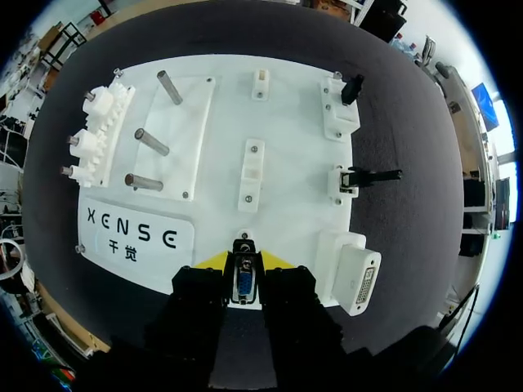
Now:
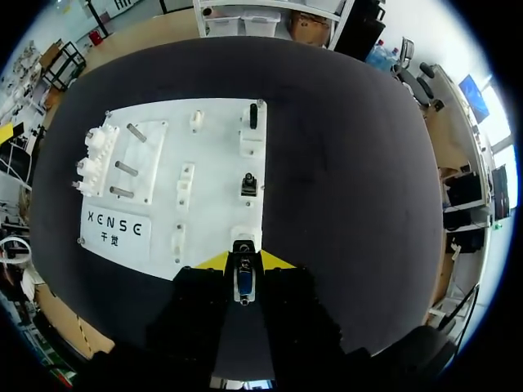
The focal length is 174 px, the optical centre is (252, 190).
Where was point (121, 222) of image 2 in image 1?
[140, 227]
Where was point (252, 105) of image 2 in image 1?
[359, 78]
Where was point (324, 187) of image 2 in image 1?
[398, 184]
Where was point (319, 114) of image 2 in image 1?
[387, 102]
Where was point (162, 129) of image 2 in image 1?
[207, 88]
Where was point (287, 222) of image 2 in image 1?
[369, 223]
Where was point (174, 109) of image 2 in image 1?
[222, 66]
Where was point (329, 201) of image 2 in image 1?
[401, 199]
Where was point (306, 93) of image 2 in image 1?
[372, 76]
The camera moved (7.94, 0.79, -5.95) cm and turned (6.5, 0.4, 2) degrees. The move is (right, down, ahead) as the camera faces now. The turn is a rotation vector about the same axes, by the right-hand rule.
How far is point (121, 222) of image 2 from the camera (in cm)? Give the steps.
Same point in image 1: (140, 227)
Lens distortion: too large to triangulate
Depth by eye ≈ 18.4 cm
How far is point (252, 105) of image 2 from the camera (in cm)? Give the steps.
Same point in image 1: (359, 78)
Lens distortion: too large to triangulate
Depth by eye ≈ 16.4 cm
